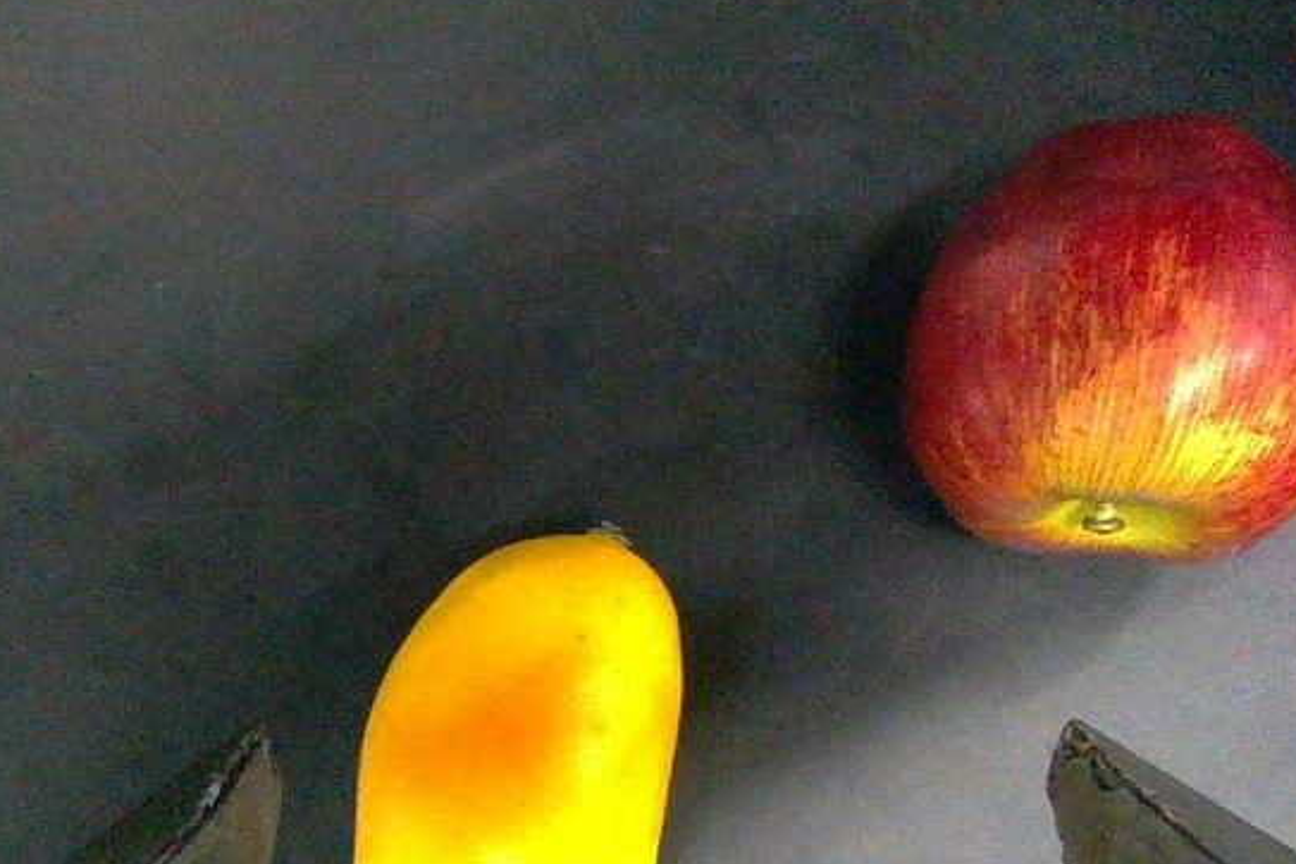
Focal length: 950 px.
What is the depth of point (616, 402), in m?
0.235
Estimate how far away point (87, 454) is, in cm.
26.2
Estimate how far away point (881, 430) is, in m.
0.221
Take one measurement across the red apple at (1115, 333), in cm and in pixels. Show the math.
Actual size ~ 7.9 cm
Edge pixels: (1115, 122), (1115, 552)
Size in the image = 552 - 122 = 430 px
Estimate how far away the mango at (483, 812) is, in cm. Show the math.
Actual size ~ 5.8 cm
Edge pixels: (358, 796), (661, 836)
Size in the image = sqrt((661 - 358)**2 + (836 - 796)**2) = 306 px
Distance from the camera = focal length * actual size / size in the image = 950 * 5.8 / 306 = 18.0 cm
